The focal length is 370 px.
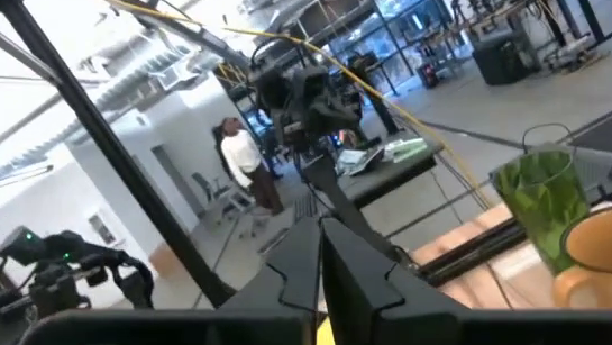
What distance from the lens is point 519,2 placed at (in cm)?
434.6

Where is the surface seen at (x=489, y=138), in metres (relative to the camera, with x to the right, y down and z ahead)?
(1.700, -0.314, 3.482)

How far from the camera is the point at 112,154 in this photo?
0.760 m

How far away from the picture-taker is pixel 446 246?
945mm

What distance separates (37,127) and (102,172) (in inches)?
41.10

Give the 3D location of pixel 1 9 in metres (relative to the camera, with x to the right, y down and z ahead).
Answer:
(-0.593, -0.317, 0.679)

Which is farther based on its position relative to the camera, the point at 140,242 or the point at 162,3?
the point at 140,242

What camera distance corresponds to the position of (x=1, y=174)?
4.252 meters

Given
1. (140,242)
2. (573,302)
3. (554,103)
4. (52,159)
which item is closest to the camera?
(573,302)

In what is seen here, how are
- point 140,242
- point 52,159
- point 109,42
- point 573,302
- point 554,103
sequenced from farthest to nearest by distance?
point 140,242 → point 52,159 → point 109,42 → point 554,103 → point 573,302

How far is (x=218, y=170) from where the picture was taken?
5.305 m

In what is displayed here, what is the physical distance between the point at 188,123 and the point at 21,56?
4786mm

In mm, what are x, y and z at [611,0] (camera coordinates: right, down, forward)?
(3452, -1946, 4278)

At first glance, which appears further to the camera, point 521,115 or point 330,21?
point 330,21

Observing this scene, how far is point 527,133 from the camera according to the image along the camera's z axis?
305.6 centimetres

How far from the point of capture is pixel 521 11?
170.52 inches

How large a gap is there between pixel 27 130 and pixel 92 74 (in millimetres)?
1035

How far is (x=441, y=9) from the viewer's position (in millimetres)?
5276

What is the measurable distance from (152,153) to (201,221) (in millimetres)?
1272

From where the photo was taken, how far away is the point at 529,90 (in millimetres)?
3924

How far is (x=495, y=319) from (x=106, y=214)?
581.1 cm

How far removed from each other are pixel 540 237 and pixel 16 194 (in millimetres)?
5722

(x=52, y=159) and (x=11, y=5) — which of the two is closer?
(x=11, y=5)
